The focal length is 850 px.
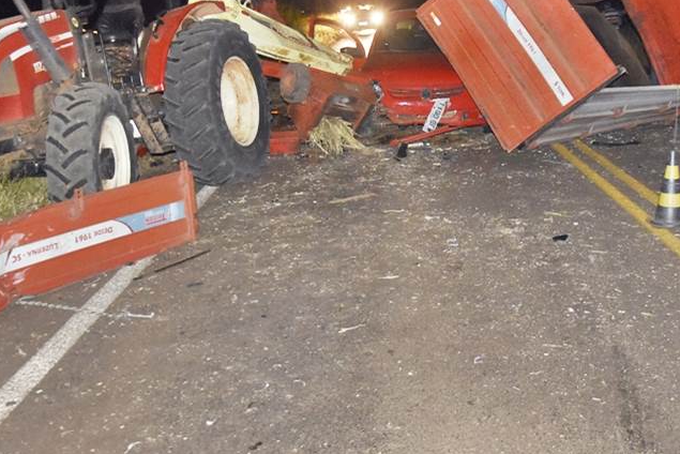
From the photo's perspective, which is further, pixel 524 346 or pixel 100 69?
pixel 100 69

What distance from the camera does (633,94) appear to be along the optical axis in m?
8.97

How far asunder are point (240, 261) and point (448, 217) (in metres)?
1.93

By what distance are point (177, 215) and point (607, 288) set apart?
3259 mm

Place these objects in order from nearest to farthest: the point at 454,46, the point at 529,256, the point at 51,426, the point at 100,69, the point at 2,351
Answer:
the point at 51,426 < the point at 2,351 < the point at 529,256 < the point at 100,69 < the point at 454,46

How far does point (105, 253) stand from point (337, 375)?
2381mm

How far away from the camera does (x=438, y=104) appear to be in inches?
391

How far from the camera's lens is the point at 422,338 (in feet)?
15.6

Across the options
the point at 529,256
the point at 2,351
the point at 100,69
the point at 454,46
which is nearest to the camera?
the point at 2,351

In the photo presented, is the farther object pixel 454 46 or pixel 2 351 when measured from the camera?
pixel 454 46

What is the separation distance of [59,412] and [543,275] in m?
3.15

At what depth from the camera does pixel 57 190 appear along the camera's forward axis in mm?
6271

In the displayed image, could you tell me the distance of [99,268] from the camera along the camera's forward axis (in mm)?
6007

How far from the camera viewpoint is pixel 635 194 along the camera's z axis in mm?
7722

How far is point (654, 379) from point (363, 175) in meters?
5.29

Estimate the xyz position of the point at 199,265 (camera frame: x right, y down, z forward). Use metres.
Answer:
(-1.01, 0.27, 6.21)

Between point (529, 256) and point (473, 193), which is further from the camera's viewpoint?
point (473, 193)

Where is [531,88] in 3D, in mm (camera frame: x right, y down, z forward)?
(1968, -1422, 8544)

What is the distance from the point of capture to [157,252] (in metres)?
6.47

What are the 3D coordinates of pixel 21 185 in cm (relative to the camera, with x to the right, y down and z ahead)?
(-284, -37, 770)

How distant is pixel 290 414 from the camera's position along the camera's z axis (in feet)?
13.1

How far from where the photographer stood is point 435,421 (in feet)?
12.7

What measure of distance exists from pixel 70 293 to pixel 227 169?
8.25 feet
